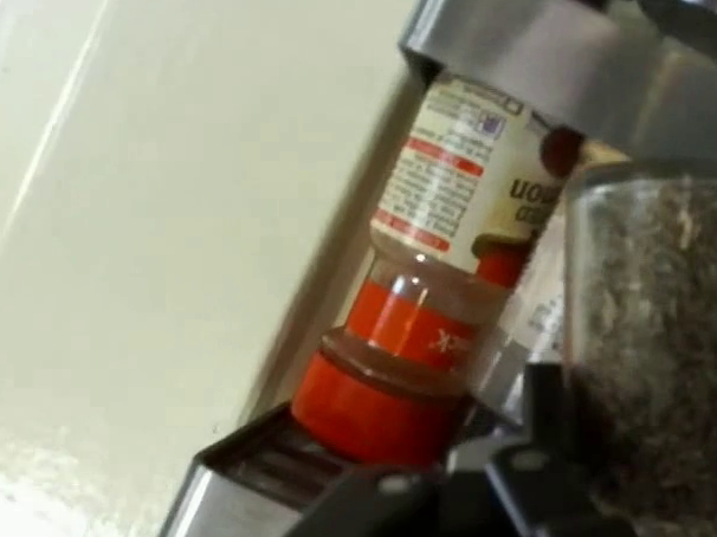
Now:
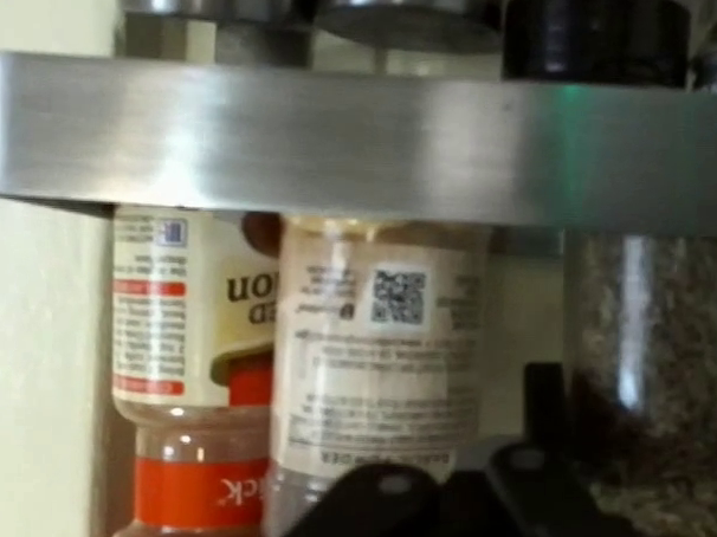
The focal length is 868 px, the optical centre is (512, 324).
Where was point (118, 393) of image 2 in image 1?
[377, 224]
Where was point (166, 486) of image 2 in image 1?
[384, 311]
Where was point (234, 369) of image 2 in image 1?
[490, 249]
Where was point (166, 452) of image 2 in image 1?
[396, 284]
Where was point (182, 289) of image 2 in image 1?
[479, 171]
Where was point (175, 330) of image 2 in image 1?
[460, 200]
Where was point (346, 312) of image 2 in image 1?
hidden
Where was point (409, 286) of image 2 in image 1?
hidden
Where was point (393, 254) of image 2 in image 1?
hidden
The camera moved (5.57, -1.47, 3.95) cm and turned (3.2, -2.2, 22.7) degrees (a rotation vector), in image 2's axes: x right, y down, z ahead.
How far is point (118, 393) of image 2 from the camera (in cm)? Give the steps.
Match in image 1: (377, 224)
Lens distortion: small
Without the rotation = (377, 224) rotated by (-3.2, 2.2, -22.7) degrees = (392, 325)
Disparity in x = 392 - 118 = 274 px
Pixels from centre = 392 - 512 = -120 px
Depth = (focal length * move right - pixels from centre * move ahead) / disparity = (868 * 5.57 - (-120) * 3.95) / 274 = (4834.76 - (-474)) / 274 = 5308.76 / 274 = 19.4 cm
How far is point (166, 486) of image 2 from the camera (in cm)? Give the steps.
Match in image 1: (384, 311)
Lens distortion: small
Without the rotation = (384, 311) rotated by (-3.2, 2.2, -22.7) degrees = (431, 402)
Disparity in x = 431 - 166 = 265 px
Pixels from centre = 431 - 512 = -81 px
Depth = (focal length * move right - pixels from centre * move ahead) / disparity = (868 * 5.57 - (-81) * 3.95) / 265 = (4834.76 - (-319.95)) / 265 = 5154.71 / 265 = 19.5 cm
